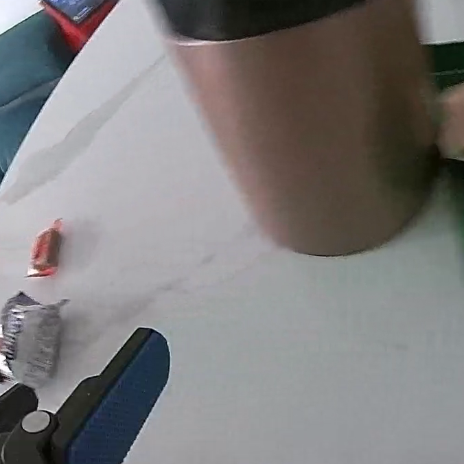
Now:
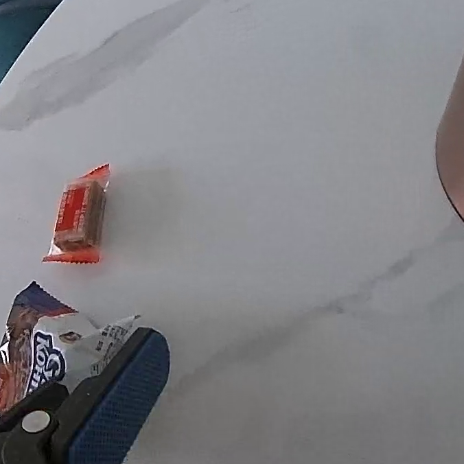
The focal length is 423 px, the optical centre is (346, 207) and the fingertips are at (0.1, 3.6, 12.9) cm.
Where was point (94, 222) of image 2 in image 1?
[54, 253]
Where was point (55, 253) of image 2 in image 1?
[33, 273]
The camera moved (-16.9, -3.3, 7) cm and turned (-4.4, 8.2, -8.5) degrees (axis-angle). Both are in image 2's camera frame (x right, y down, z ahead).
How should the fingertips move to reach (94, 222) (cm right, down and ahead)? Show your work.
Same point in image 1: (54, 253)
Lens distortion: too large to triangulate
Depth by eye ≈ 20.5 cm
Right of the camera ≈ -14.0 cm
Down from the camera ≈ 0.8 cm
From the fingertips = (right, down, depth) − fingertips = (-14.0, 0.8, 20.5) − (0.1, 3.6, 12.9) = (-14.1, -2.8, 7.6) cm
Between the fingers? no
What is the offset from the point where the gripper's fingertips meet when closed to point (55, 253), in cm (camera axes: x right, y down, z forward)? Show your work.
Same point in image 1: (33, 273)
Lens distortion: too large to triangulate
Depth by eye ≈ 19.4 cm
Right of the camera ≈ -16.2 cm
Down from the camera ≈ 2.6 cm
From the fingertips = (right, down, depth) − fingertips = (-16.2, 2.6, 19.4) − (0.1, 3.6, 12.9) = (-16.3, -1.0, 6.5) cm
Between the fingers? no
